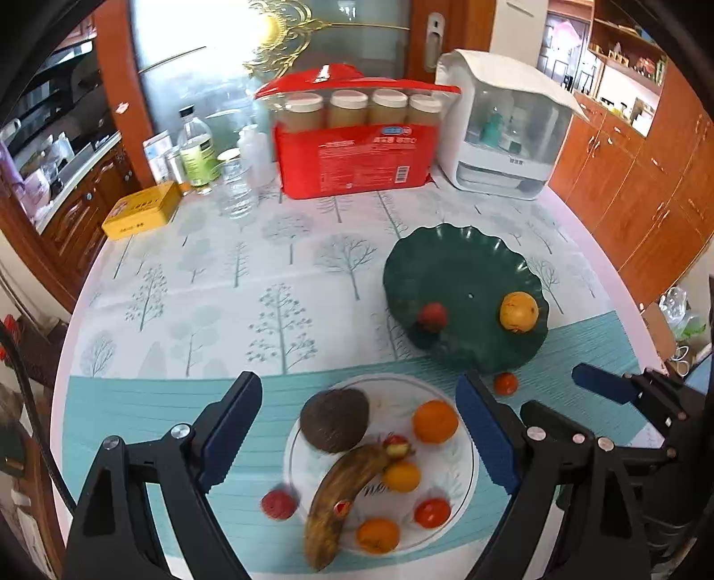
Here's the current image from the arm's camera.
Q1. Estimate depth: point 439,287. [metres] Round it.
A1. Looks like 0.36 metres.

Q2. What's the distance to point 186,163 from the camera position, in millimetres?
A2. I'd say 426 millimetres.

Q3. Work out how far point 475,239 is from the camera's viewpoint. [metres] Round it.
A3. It's 0.39 metres away.

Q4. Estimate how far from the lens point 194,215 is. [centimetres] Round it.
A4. I'd estimate 45 centimetres.

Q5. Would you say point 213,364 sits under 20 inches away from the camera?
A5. Yes

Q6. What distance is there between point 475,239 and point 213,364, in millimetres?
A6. Looks like 411 millimetres.

